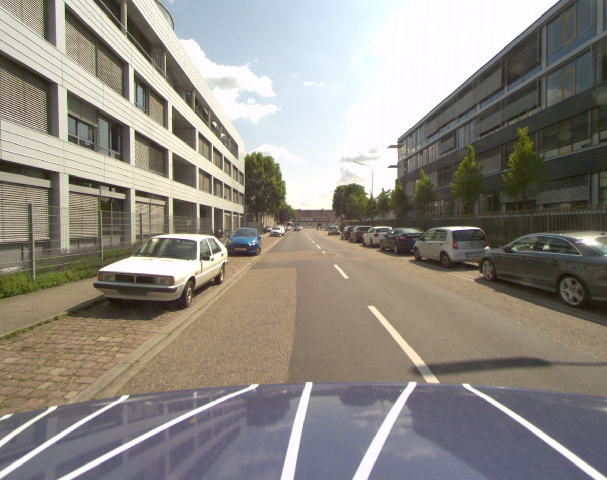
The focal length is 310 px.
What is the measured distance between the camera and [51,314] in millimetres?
5701

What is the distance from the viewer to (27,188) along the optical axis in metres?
10.2

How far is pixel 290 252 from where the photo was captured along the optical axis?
1861 cm

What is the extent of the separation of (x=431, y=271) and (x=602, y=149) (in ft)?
51.2

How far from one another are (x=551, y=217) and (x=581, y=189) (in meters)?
11.5

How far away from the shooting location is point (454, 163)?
3364 cm

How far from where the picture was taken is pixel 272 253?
729 inches

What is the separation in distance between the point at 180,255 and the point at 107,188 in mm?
8958

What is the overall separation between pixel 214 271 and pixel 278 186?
48061mm

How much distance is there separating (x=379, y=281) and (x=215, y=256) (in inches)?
179

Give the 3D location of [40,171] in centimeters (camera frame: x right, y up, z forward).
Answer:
(-890, 231, 1047)

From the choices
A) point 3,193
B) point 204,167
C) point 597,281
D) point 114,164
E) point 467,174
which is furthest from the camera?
point 204,167

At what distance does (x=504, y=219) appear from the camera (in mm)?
13399

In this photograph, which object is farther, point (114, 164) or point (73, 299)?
point (114, 164)

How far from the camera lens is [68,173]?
11.7m

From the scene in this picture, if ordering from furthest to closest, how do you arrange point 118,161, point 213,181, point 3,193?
point 213,181 → point 118,161 → point 3,193

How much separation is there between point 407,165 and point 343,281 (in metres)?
45.6

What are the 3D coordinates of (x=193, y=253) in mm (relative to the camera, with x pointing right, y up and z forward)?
(-2775, -345, 7812)

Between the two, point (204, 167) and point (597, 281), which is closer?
point (597, 281)

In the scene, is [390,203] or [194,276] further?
[390,203]

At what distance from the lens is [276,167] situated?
54.3 m

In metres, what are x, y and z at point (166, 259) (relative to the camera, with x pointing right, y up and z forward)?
(-3.43, -0.47, 7.77)

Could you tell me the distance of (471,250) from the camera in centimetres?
1050
